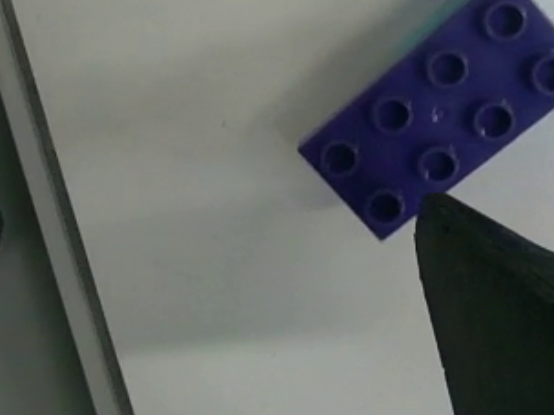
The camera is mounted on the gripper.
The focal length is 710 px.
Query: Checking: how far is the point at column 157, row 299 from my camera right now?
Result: 22.9cm
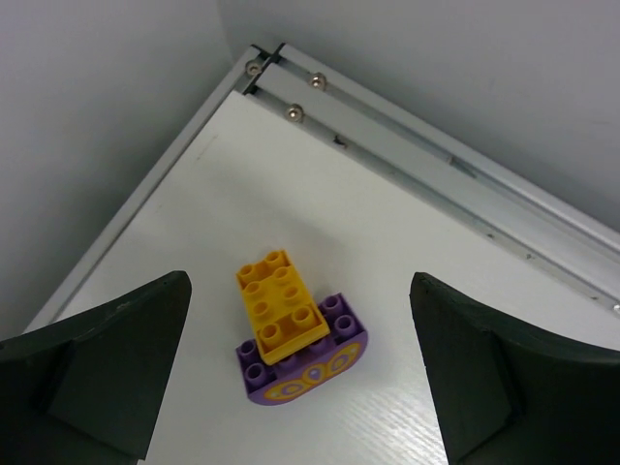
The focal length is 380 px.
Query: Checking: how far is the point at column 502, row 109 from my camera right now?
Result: 23.3cm
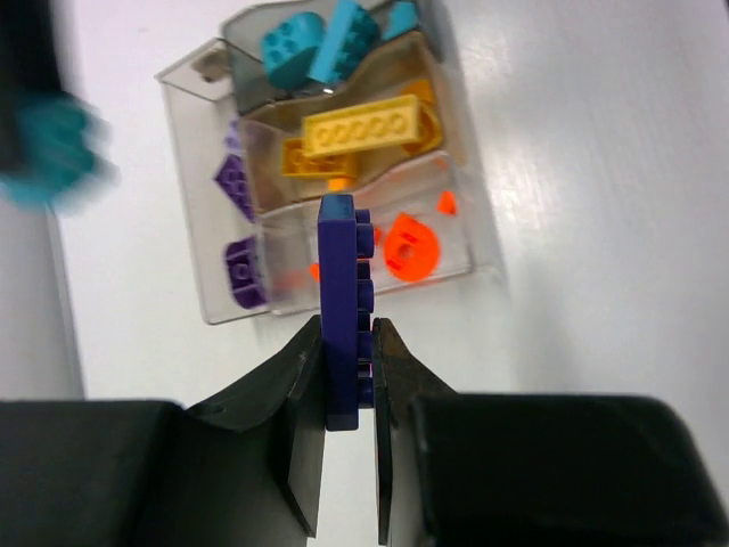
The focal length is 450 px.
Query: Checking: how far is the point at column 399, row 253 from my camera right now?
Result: 34.8cm
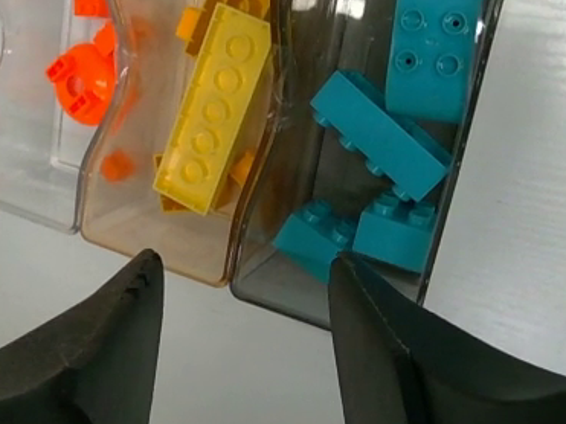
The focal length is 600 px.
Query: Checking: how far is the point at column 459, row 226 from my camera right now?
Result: 28.6cm
